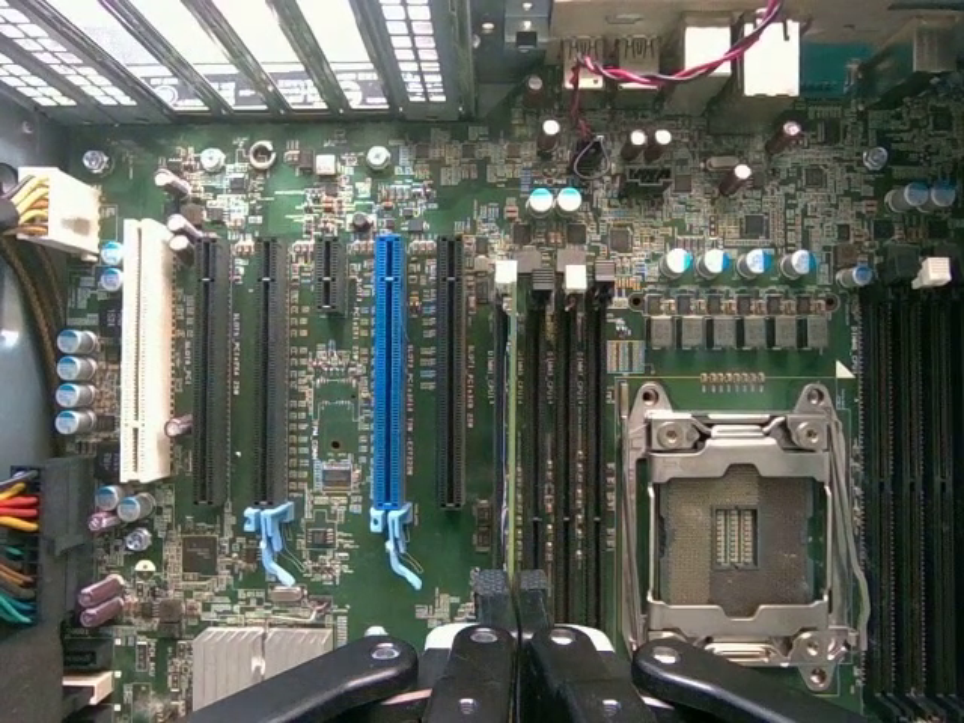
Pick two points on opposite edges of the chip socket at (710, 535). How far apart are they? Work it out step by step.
Physical size ≈ 7.5 cm
Edge pixels: (619, 535), (841, 537)
Size in pixels = √((841 - 619)² + (537 - 535)²) = 222 px
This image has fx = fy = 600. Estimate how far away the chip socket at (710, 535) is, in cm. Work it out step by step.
Distance from the camera = focal length × physical size / size in pixels = 600 × 7.5 / 222 = 20.3 cm
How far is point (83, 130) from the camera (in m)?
0.208
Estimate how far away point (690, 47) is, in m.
0.177
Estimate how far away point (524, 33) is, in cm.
18.1
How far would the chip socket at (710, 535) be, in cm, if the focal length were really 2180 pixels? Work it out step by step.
Distance from the camera = focal length × physical size / size in pixels = 2180 × 7.5 / 222 = 73.6 cm
